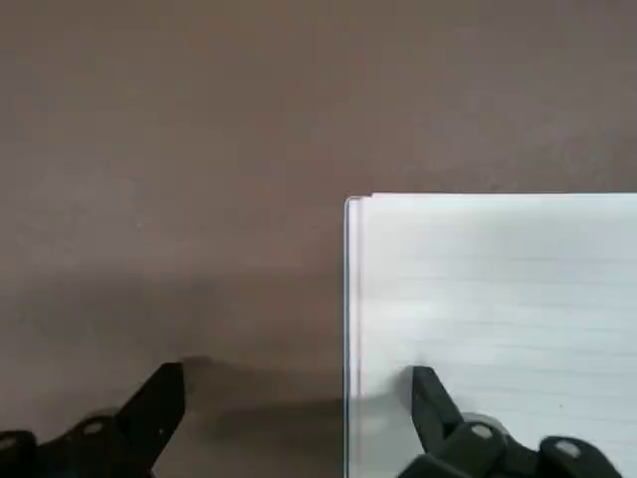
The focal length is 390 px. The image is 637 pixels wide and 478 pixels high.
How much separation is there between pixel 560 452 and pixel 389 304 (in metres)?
0.07

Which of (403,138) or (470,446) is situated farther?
(403,138)

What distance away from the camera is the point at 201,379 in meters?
0.15

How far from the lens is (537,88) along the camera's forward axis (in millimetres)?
148

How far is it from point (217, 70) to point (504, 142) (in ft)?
0.38

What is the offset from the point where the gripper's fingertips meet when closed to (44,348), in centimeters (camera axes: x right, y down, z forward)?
(-10.5, -0.8, 0.0)

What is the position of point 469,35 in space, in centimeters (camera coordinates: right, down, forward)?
(5.8, -8.1, 14.9)

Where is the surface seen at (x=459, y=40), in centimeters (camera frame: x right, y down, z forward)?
(5.4, -7.9, 14.9)

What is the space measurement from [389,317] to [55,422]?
0.14 m

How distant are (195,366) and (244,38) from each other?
0.434 feet

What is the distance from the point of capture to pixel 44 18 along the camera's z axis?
0.15m

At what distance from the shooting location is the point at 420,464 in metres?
0.08

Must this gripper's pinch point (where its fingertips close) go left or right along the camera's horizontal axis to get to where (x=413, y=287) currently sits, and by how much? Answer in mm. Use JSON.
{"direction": "right", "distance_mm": 44}

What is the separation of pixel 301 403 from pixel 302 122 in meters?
0.11

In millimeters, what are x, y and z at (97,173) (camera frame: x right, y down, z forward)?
(-90, -29, 155)

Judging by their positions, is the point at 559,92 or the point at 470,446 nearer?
the point at 470,446

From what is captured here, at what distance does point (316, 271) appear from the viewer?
153 millimetres

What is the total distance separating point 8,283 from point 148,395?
3.61 inches

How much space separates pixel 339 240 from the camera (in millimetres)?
152

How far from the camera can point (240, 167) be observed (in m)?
0.15

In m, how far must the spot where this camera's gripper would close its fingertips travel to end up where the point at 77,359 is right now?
0.09

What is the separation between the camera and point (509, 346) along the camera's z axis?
0.15 m

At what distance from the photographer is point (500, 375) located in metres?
0.15

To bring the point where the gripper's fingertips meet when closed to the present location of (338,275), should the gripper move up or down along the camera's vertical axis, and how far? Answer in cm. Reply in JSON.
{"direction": "up", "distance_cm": 3.9}
